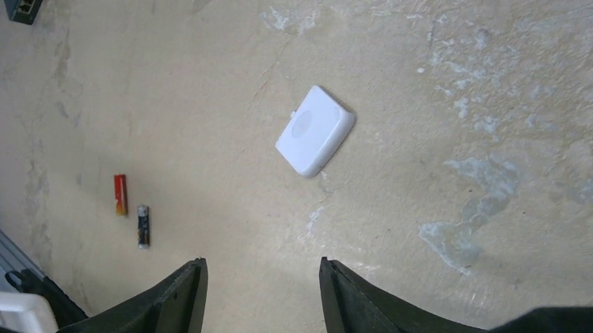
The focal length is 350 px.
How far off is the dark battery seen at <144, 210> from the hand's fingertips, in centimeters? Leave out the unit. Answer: 22.4
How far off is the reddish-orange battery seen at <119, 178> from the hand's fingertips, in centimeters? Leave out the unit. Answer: 26.2
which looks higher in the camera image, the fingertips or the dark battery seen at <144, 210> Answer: the dark battery seen at <144, 210>
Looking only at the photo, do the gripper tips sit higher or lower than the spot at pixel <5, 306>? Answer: higher
